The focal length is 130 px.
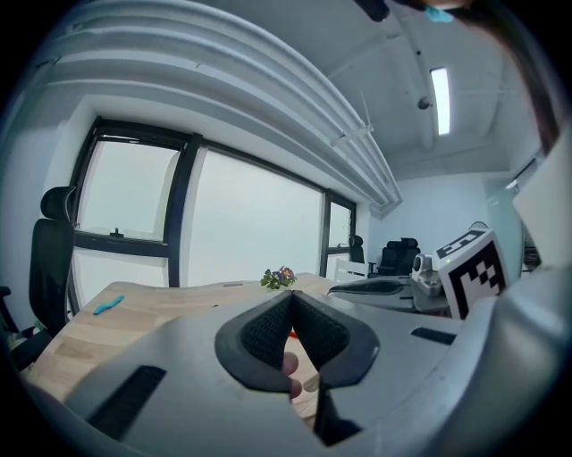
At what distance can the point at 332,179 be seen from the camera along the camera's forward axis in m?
1.496

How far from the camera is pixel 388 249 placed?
228.3 centimetres

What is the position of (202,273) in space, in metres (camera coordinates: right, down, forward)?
(-0.685, 0.374, 0.932)

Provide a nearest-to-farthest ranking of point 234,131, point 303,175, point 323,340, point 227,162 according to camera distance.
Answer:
point 323,340 → point 234,131 → point 227,162 → point 303,175

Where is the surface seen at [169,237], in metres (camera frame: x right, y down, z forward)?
(-0.792, 0.075, 0.722)

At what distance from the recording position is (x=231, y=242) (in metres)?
1.088

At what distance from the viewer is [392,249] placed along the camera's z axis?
86.71 inches

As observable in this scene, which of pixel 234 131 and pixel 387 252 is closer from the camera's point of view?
pixel 234 131

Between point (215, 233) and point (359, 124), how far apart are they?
1.461m

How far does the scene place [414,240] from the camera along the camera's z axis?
67.78 inches

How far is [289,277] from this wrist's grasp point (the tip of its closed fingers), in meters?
0.612

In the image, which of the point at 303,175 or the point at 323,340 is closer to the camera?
the point at 323,340

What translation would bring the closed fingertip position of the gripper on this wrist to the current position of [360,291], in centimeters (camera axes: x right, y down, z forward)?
(8.9, 3.4, 4.9)

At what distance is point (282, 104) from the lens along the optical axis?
2.483ft

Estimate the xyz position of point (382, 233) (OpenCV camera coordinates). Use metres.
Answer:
(2.135, 0.155, 2.693)

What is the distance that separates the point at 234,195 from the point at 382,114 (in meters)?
2.740

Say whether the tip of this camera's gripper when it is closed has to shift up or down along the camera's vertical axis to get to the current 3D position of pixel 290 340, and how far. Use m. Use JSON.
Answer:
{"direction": "down", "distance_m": 0.305}

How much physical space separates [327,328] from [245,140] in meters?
1.184

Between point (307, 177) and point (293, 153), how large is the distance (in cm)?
46.7

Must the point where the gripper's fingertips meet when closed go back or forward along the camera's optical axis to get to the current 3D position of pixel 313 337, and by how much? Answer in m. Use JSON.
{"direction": "back", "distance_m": 0.037}

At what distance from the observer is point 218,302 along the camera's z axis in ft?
1.694

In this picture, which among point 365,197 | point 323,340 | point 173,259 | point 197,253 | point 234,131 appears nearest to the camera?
point 323,340

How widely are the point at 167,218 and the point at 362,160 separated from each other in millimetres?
1895

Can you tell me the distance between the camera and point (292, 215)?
4.935ft

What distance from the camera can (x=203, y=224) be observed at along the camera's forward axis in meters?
0.948

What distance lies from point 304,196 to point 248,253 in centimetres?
93.4

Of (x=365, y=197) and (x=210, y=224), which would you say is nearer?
(x=210, y=224)
